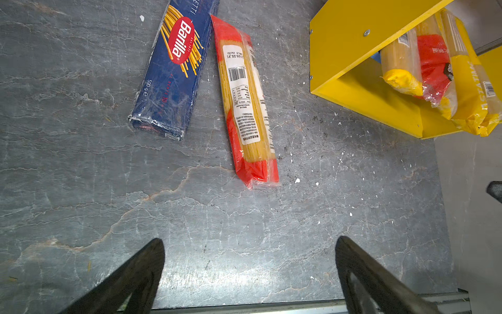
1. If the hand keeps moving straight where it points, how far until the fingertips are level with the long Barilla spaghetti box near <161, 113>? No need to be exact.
17 cm
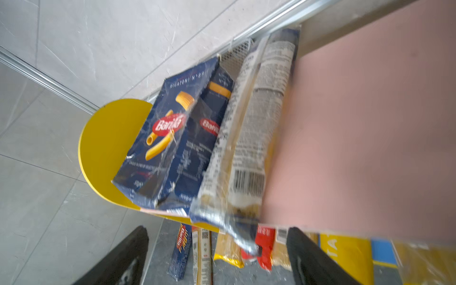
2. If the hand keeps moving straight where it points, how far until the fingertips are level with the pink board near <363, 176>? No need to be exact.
3 cm
